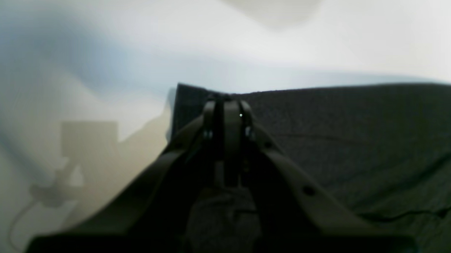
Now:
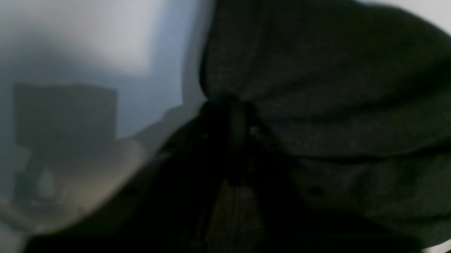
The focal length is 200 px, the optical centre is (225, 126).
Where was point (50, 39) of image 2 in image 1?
[94, 203]
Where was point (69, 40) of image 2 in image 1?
[101, 203]
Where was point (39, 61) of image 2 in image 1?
[87, 212]
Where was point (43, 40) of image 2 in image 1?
[90, 204]
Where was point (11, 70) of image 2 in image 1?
[75, 216]
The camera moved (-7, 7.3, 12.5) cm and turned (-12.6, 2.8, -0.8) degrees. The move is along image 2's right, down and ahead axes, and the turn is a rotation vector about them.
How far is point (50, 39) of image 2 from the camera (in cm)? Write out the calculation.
Match in image 1: (94, 203)
Lens distortion: small
With the camera's turn undone = (94, 203) rotated by (12.6, -2.8, 0.8) degrees = (87, 156)
Shift in y = 156 − 39 = 117 px
Pixels from centre = 156 − 126 = 30 px
Depth = (focal length × move down − pixels from centre × move ahead) ÷ shift = (200 × 7.3 − 30 × 12.5) ÷ 117 = (1460 − 375) ÷ 117 = 1085 ÷ 117 = 9.3 cm
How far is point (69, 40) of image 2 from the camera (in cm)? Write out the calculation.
Match in image 1: (101, 203)
Lens distortion: small
With the camera's turn undone = (101, 203) rotated by (12.6, -2.8, 0.8) degrees = (94, 156)
Shift in y = 156 − 40 = 116 px
Pixels from centre = 156 − 126 = 30 px
Depth = (focal length × move down − pixels from centre × move ahead) ÷ shift = (200 × 7.3 − 30 × 12.5) ÷ 116 = (1460 − 375) ÷ 116 = 1085 ÷ 116 = 9.4 cm
